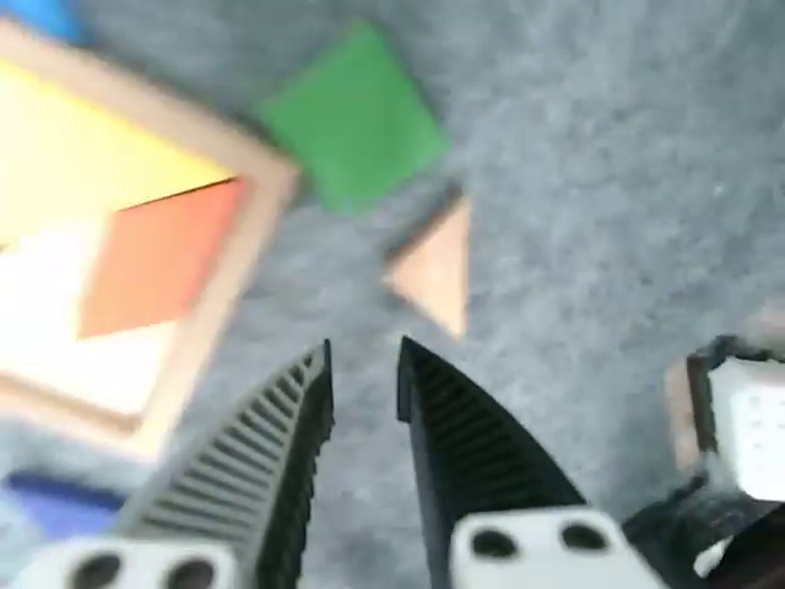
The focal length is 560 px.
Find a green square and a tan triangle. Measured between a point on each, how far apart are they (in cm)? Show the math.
Green square: pixel (353, 117), depth ≈ 13.9 cm
Tan triangle: pixel (436, 264), depth ≈ 15.9 cm
Gap in the image plane ≈ 4.2 cm
Depth gap = 15.9 - 13.9 = 2.0 cm
Total distance = √(gap in the image plane² + depth gap²) = √(4.2² + 2.0²) = 4.7 cm
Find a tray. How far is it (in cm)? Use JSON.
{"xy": [209, 325], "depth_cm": 17.1}
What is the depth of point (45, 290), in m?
0.17
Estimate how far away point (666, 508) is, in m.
0.23
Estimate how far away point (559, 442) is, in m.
0.21
